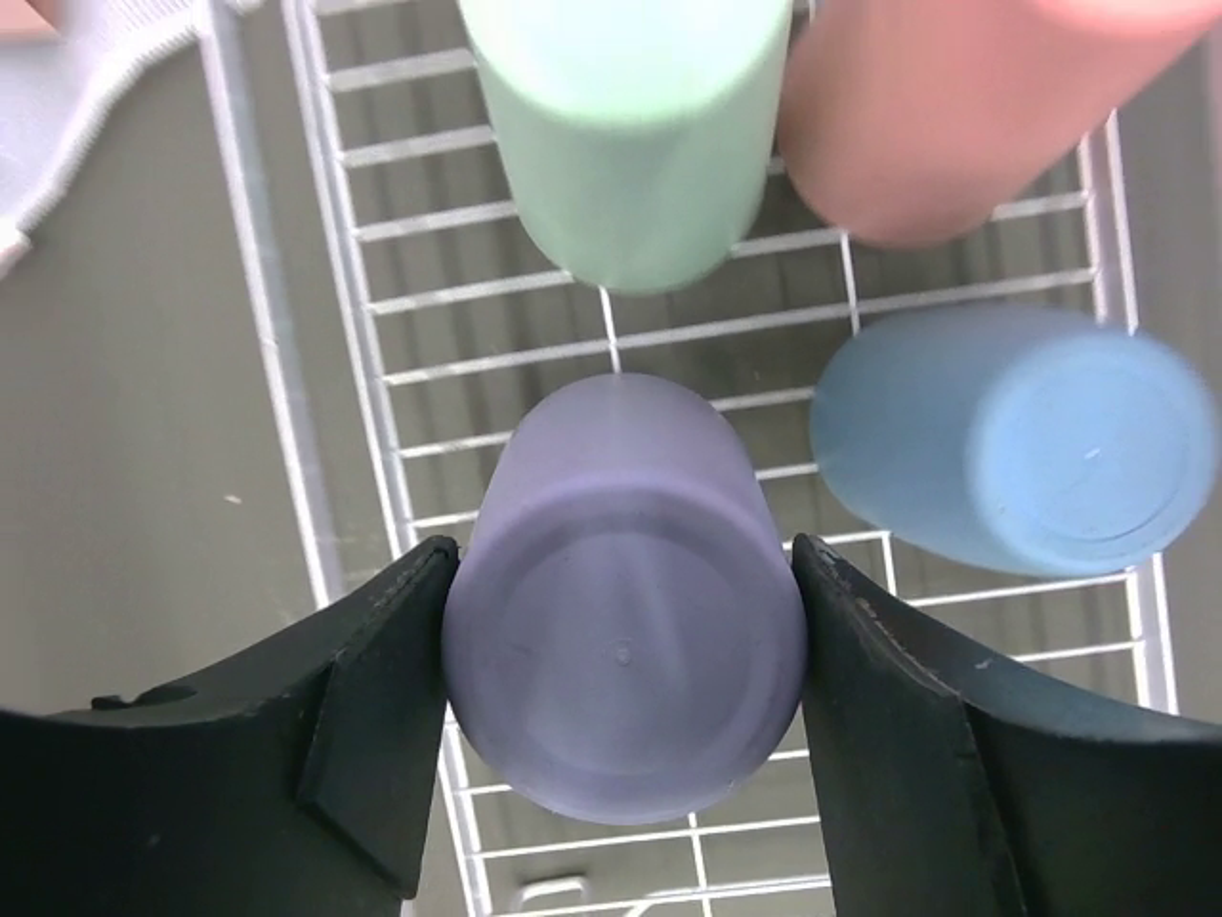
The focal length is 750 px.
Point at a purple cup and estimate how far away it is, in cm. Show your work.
Position in the image: (625, 625)
Opposite edges: (446, 665), (780, 544)
Span in pixels = sqrt((780 - 446)**2 + (665 - 544)**2) = 355 px
Real span ~ 5.6 cm
Distance from the camera = focal length * real span / span in pixels = 750 * 5.6 / 355 = 11.8 cm
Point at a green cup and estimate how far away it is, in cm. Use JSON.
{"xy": [631, 106], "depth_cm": 12.8}
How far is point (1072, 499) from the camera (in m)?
0.154
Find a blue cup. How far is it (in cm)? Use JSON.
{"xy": [1033, 440], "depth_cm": 15.3}
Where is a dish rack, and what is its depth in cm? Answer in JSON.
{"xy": [464, 325], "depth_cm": 30.7}
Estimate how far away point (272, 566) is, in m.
0.323
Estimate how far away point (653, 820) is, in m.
0.122
